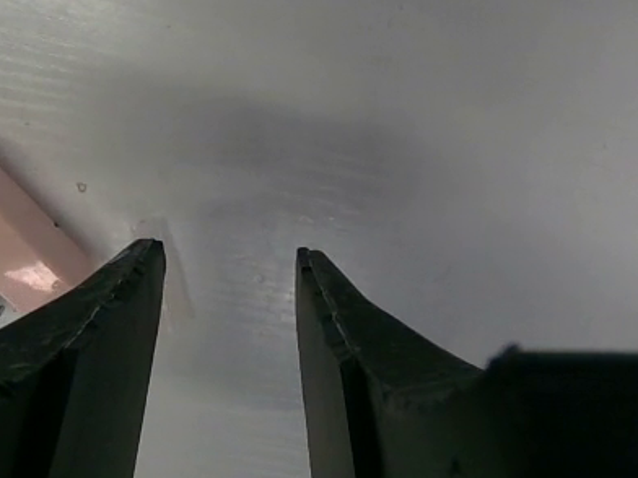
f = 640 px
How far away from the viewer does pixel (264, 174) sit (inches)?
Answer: ~7.0 in
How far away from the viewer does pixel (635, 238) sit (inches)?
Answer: ~8.2 in
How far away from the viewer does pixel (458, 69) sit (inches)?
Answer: ~6.9 in
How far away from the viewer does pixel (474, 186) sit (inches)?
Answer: ~7.5 in
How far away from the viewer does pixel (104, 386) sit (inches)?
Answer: ~3.9 in
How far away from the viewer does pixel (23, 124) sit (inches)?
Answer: ~6.3 in
